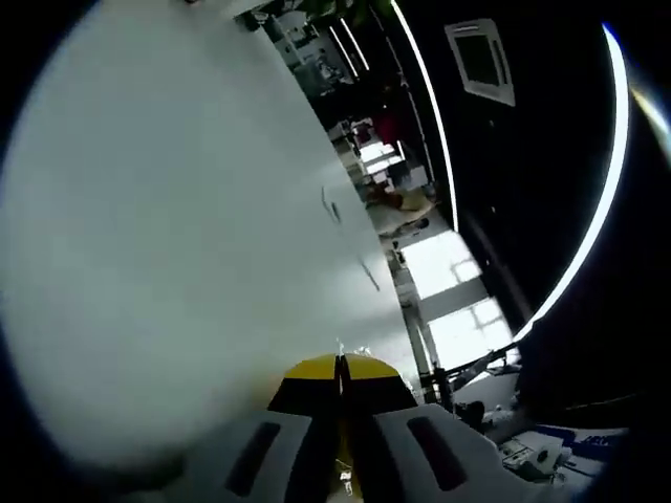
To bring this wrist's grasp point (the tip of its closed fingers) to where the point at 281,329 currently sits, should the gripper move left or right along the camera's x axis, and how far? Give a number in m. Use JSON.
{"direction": "left", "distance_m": 0.036}

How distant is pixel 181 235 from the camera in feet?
0.287

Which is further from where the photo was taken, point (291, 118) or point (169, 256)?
point (291, 118)

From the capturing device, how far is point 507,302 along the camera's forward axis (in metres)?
3.740

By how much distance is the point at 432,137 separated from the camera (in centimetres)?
484.0

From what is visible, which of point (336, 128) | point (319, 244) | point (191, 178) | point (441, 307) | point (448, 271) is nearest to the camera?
point (191, 178)

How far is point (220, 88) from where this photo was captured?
151mm

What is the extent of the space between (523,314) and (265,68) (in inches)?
197.17

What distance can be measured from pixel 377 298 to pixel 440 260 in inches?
215.39

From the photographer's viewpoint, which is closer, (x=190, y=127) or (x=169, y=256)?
(x=169, y=256)

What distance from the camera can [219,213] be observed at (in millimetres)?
120

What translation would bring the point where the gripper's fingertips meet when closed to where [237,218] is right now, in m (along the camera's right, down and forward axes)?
(-0.066, -0.073, 0.012)

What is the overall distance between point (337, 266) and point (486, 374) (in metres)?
4.934

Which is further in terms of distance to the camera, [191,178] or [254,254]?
[254,254]

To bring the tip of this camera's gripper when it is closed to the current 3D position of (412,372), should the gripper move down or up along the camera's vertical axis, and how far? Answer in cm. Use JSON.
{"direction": "down", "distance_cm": 37.1}

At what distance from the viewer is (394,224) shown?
206.7 centimetres

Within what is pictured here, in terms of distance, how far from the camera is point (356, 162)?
18.204ft

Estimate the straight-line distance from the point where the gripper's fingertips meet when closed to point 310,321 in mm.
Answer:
61

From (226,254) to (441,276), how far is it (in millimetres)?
5661

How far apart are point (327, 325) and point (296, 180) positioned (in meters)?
0.183

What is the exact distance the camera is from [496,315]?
3960 mm

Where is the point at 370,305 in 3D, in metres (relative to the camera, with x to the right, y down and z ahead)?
(0.059, 0.103, 0.412)

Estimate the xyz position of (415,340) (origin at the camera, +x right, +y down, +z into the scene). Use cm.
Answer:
(80.4, 93.5, 211.9)

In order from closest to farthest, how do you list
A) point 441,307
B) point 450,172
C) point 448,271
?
point 450,172, point 441,307, point 448,271

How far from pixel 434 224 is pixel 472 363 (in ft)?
19.130

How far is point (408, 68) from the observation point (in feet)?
11.414

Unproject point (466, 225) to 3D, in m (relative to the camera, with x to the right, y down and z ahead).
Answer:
(3.306, -0.673, 5.113)
